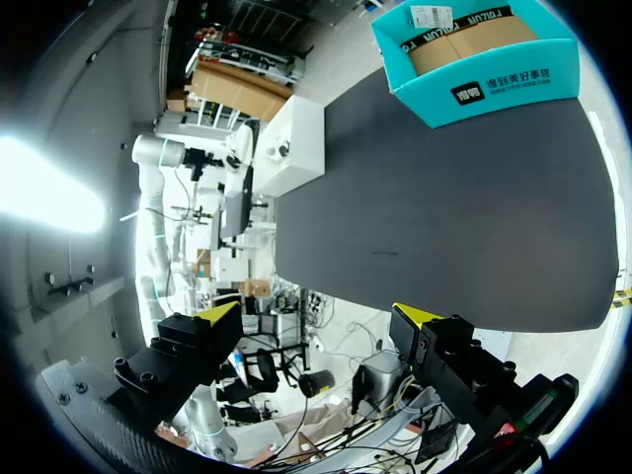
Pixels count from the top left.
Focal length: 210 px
The distance from the camera to the point at (244, 183) minus the distance to the point at (456, 101) comes out to 1.5 m.
The depth of the point at (178, 127) exceeds that of the point at (177, 238) by 2.4 m.
Between the point at (411, 197) and the point at (381, 383), the one more in the foreground is the point at (411, 197).
